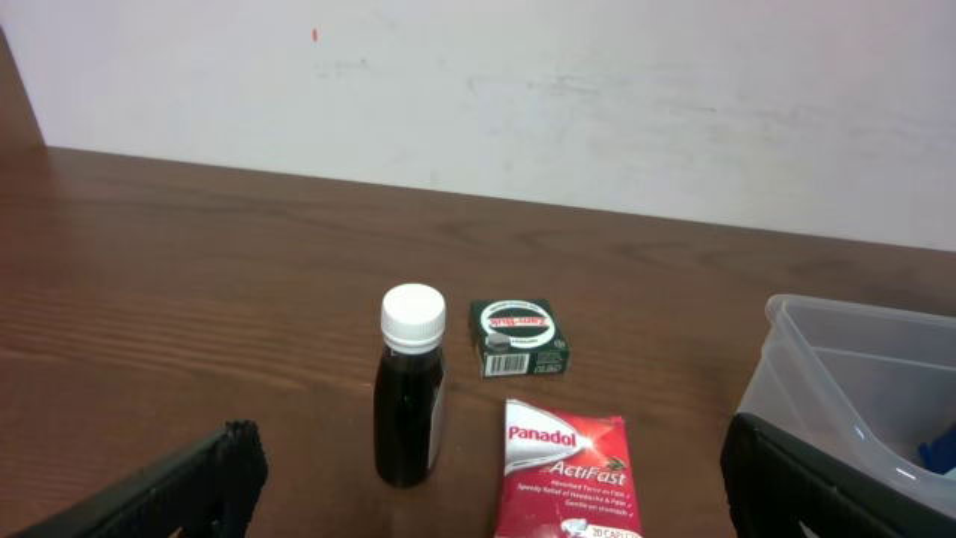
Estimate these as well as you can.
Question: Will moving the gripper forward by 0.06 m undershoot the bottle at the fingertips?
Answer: Yes

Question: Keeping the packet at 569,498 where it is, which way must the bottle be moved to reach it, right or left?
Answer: Right

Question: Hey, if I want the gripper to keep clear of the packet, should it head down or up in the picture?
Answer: Up

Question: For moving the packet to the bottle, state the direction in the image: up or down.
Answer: Up

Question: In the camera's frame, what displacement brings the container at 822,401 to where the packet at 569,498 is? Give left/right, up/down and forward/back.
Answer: Left 0.125 m, down 0.046 m, back 0.002 m

